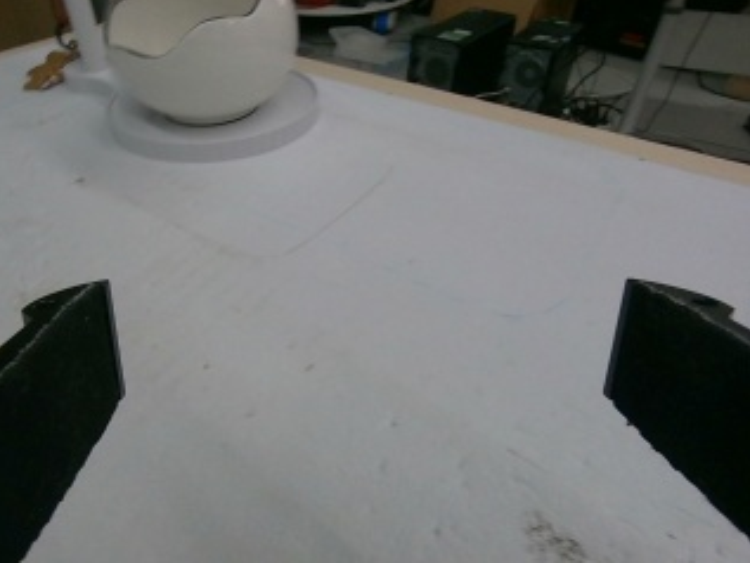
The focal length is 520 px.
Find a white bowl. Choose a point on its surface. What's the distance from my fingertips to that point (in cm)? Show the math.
Where the fingertips would meet: pixel (348, 308), depth ~ 11.2 cm
White bowl: pixel (202, 48), depth ~ 31.3 cm
Ahead = object depth - fingertip depth = 31.3 - 11.2 = 20.1 cm
Right of the fingertips ~ -7.3 cm
Down from the fingertips ~ -14.7 cm
Distance = sqrt(ahead**2 + right**2 + down**2) = sqrt(20.1**2 + (-7.3)**2 + (-14.7)**2) = 25.9 cm
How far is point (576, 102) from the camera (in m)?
1.870
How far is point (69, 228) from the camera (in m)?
0.304
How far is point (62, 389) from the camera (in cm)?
7.2
